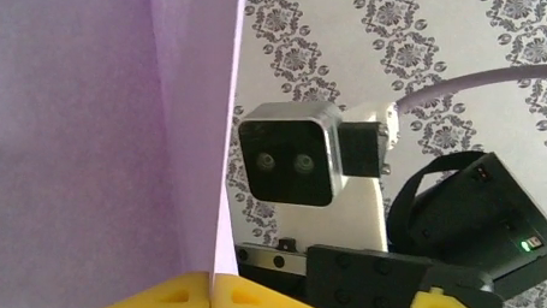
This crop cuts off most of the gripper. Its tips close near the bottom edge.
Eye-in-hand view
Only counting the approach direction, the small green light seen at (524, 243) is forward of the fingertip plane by 0.110 metres.
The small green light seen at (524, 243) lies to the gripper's right.
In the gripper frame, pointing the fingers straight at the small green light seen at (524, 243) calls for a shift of 0.152 metres to the right and 0.079 metres down.
